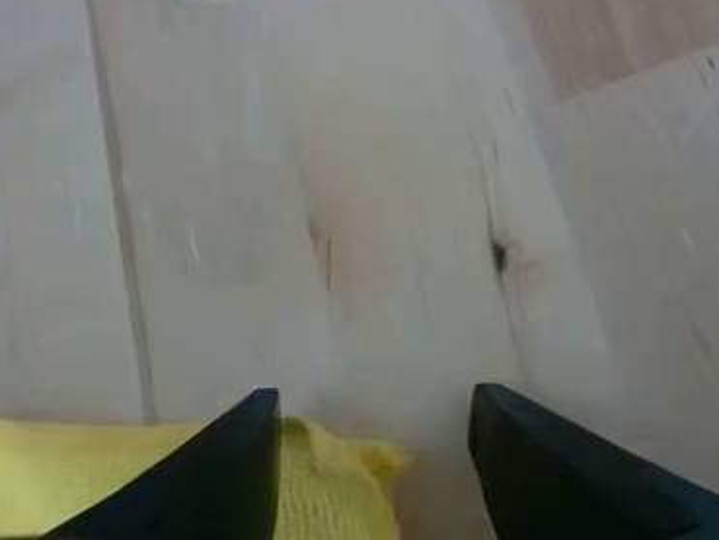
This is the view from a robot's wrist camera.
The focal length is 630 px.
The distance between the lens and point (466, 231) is 111 millimetres.
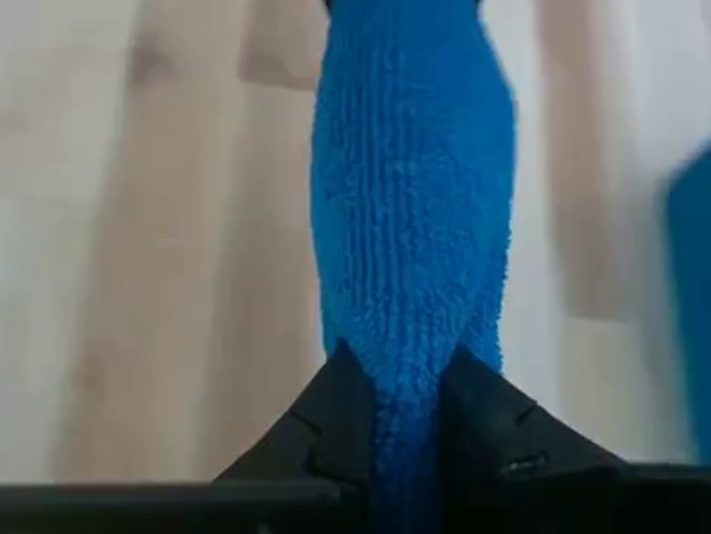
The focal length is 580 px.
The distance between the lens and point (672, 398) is 228 millimetres.
